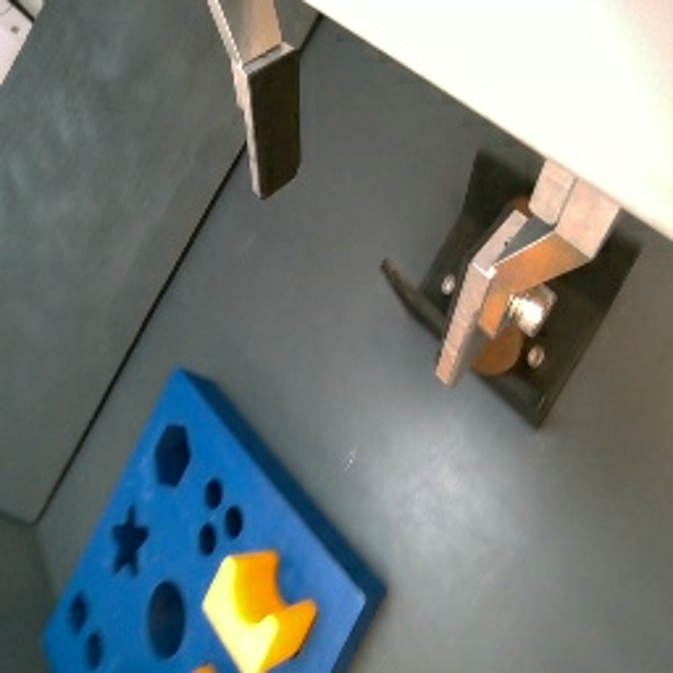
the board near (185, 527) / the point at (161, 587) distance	46 millimetres
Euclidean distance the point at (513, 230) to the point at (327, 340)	277 millimetres
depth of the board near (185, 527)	337 millimetres
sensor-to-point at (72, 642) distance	363 millimetres
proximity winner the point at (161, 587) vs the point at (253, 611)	the point at (253, 611)
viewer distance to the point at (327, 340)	376 millimetres
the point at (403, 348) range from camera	343 millimetres
